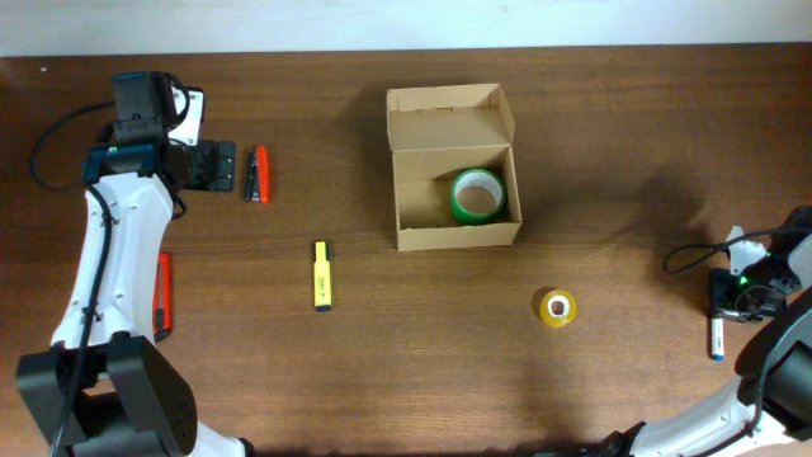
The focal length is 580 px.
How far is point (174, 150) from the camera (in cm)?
58.6
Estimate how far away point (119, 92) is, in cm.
60.1
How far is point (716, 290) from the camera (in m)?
0.83
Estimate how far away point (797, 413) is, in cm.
50.2
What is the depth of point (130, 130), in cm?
60.7
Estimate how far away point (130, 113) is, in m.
0.60
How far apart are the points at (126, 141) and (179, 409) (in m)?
0.27
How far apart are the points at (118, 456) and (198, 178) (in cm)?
38.0
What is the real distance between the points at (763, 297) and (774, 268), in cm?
5.9
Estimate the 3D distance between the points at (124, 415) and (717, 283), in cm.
77.5
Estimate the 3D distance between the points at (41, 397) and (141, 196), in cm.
18.6
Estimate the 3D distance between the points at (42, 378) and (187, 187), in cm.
36.4
